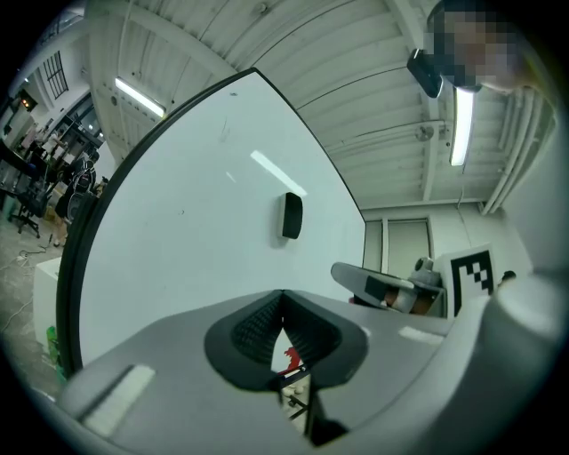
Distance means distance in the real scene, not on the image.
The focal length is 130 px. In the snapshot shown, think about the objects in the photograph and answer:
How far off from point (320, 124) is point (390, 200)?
5.248ft

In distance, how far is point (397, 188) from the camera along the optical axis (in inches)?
62.53

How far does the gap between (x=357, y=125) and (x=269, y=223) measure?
1548 millimetres

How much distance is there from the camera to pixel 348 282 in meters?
0.133

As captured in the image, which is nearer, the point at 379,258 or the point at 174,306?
the point at 174,306

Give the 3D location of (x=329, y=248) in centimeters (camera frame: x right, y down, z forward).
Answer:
(16.2, 7.9, 46.9)

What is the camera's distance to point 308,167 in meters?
0.410

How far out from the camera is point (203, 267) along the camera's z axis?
0.185m

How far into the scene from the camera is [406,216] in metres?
1.703

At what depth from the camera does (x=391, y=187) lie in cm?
162.3

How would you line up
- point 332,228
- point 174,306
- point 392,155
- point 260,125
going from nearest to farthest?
point 174,306
point 260,125
point 332,228
point 392,155

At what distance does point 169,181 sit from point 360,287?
0.923 feet

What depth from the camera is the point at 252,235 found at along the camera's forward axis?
25.5 centimetres

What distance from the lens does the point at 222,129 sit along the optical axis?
215 millimetres

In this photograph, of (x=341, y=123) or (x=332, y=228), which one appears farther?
(x=341, y=123)

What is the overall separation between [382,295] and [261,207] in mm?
246

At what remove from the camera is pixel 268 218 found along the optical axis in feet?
0.939

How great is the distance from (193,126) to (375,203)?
8.219 ft

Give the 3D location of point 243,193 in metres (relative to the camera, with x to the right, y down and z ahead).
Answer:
(-0.079, -0.064, 0.245)

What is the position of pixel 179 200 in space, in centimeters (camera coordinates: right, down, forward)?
(-15.5, -3.9, 16.6)

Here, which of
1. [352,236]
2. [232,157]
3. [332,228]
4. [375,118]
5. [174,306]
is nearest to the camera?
[174,306]

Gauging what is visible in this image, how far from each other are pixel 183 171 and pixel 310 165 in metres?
0.370

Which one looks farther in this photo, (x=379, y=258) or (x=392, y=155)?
(x=379, y=258)
